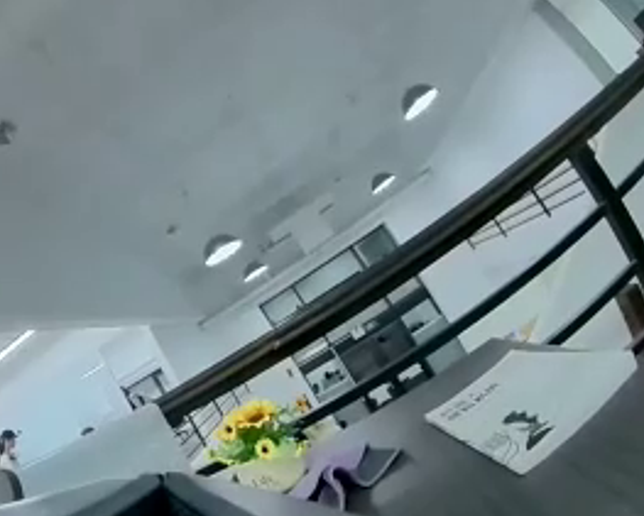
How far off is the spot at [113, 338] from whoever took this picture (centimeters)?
About 497.2 centimeters
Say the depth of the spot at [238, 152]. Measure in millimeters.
About 4556 millimeters
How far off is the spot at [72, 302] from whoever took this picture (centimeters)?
About 302.7 centimeters
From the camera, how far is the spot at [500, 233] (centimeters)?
About 659.8 centimeters
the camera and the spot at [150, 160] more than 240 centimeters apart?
Yes
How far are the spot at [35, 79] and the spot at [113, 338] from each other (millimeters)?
About 4108 millimeters
